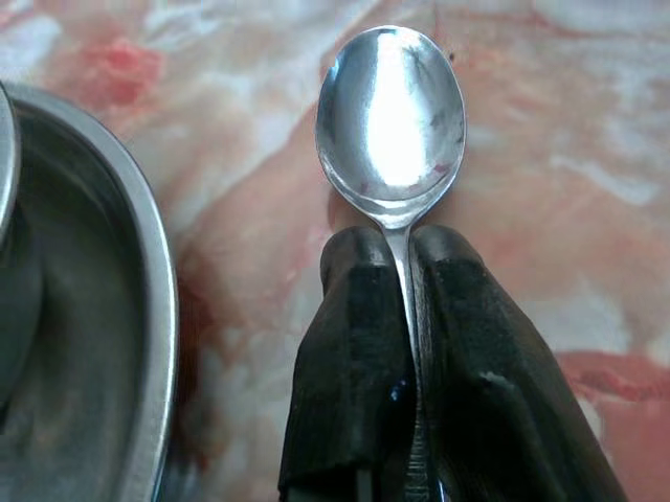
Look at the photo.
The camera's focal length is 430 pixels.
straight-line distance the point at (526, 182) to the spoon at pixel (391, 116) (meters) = 0.048
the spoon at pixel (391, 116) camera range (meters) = 0.122
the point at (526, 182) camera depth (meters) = 0.132
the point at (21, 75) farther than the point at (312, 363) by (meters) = 0.119
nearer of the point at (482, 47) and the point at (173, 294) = point at (173, 294)
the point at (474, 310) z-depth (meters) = 0.064
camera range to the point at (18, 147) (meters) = 0.083
